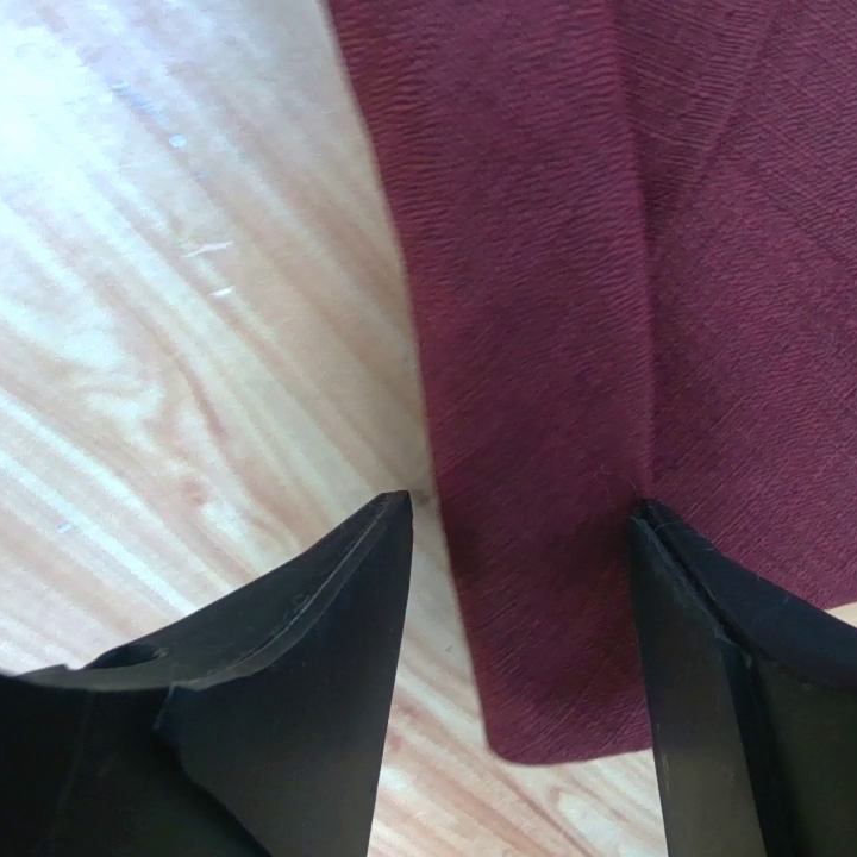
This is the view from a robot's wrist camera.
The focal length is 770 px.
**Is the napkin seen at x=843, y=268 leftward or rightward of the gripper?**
right

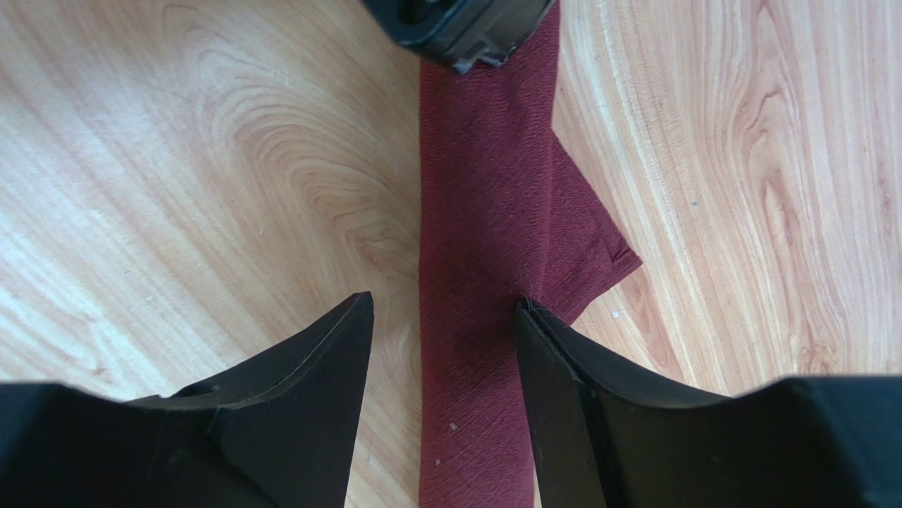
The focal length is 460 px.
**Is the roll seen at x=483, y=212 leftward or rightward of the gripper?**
right

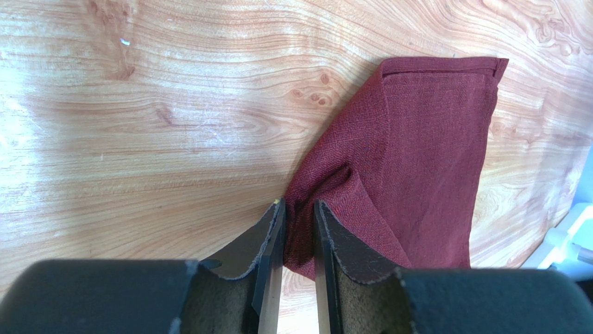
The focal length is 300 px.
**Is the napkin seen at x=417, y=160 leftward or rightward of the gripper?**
right

